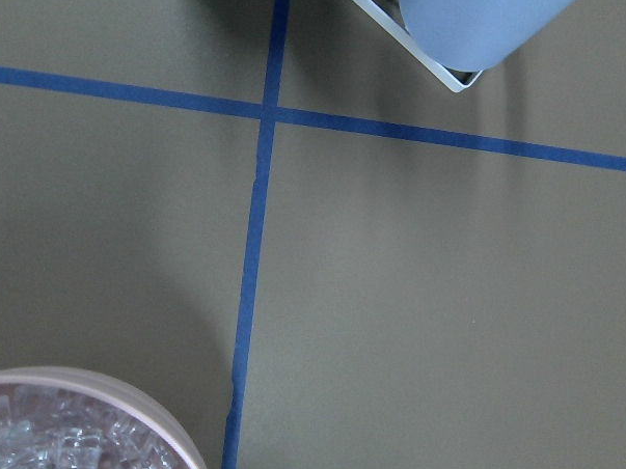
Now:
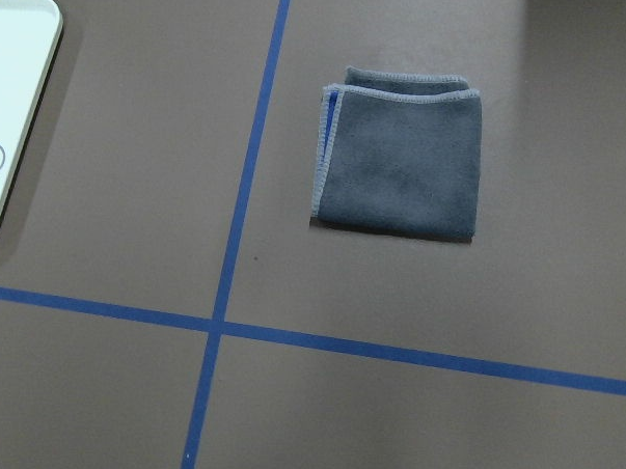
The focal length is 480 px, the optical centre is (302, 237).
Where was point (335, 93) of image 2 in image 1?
out of view
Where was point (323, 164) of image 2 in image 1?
out of view
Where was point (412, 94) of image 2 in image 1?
out of view
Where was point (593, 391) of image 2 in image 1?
[65, 92]
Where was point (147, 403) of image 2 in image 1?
out of view
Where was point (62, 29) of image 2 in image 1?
out of view
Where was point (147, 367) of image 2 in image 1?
out of view
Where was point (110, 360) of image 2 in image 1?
out of view
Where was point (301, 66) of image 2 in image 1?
out of view
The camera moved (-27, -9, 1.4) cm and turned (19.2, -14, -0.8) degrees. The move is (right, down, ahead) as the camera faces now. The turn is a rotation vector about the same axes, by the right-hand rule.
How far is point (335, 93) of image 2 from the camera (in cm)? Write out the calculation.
Match in image 1: out of view, so can't triangulate
Depth by eye ≈ 40.0 cm
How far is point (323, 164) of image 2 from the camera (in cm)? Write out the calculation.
Match in image 1: out of view, so can't triangulate
Depth by eye ≈ 38.0 cm
